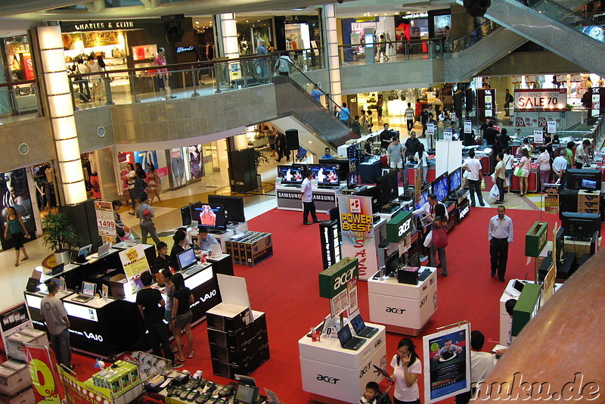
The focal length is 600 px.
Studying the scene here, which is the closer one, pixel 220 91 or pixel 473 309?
pixel 473 309

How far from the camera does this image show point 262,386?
8555 millimetres

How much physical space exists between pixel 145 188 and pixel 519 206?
35.7 ft

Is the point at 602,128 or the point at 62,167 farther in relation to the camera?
the point at 602,128

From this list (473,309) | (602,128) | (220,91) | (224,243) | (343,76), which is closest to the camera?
(473,309)

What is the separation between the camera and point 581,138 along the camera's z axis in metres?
21.2

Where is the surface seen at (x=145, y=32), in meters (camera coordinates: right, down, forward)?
(-6.26, -6.78, 24.11)

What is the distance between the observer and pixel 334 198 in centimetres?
1688

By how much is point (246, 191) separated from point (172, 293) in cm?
1126

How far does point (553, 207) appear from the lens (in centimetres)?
1353

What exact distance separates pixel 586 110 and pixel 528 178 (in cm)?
807

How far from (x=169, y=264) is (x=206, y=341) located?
1.59m

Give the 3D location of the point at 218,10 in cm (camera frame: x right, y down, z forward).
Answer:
(-201, -456, 1441)

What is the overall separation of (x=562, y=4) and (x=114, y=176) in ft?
56.1

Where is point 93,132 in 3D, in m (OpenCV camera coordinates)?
(-5.25, -1.76, 15.17)

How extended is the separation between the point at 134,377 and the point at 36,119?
7839 mm

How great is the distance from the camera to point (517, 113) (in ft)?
81.9

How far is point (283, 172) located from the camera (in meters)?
17.8

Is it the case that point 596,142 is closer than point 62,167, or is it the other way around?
point 62,167

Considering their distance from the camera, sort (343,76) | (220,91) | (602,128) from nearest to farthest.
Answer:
(220,91) → (602,128) → (343,76)

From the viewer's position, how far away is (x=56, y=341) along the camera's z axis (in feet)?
30.4

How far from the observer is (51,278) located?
10688 mm

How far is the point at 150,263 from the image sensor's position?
40.5 ft
